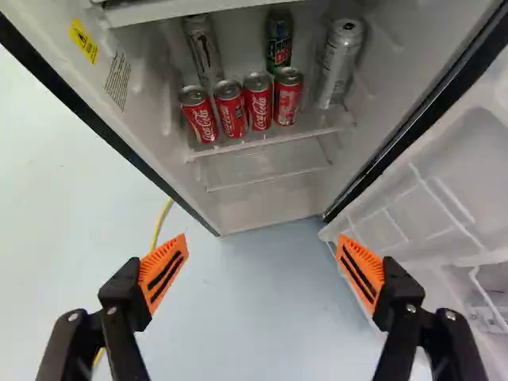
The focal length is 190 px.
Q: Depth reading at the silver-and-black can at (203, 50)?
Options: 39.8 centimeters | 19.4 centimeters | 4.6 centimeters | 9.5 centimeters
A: 39.8 centimeters
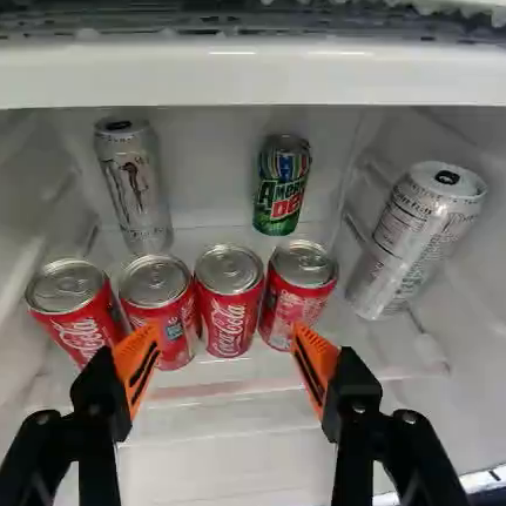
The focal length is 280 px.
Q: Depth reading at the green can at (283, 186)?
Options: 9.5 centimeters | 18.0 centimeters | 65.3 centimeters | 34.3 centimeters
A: 34.3 centimeters
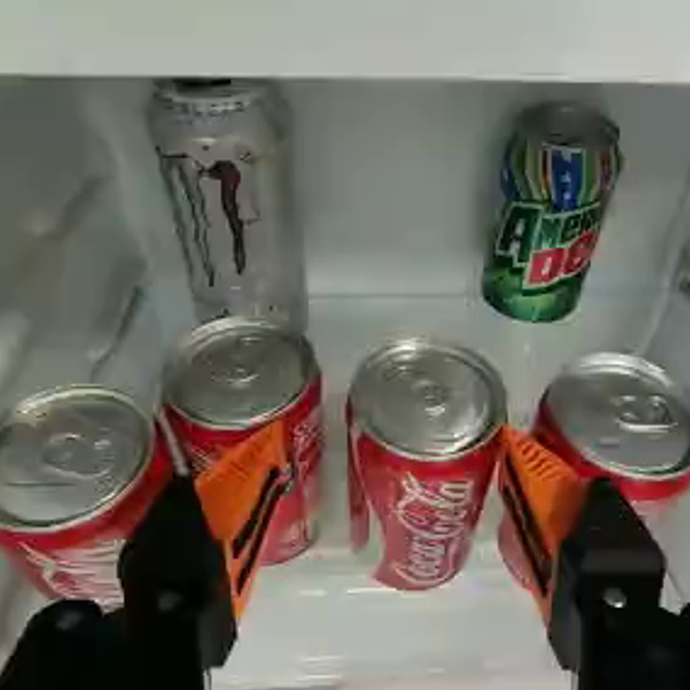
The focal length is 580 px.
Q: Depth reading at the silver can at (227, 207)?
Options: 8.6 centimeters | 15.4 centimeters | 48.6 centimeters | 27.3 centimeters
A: 27.3 centimeters
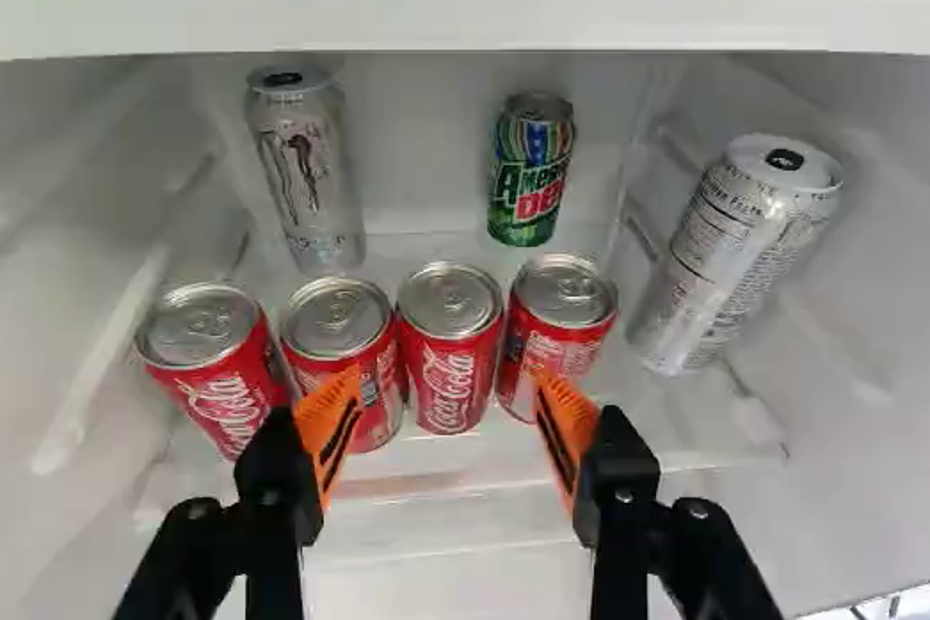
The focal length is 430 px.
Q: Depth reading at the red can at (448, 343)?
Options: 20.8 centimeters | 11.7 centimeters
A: 20.8 centimeters
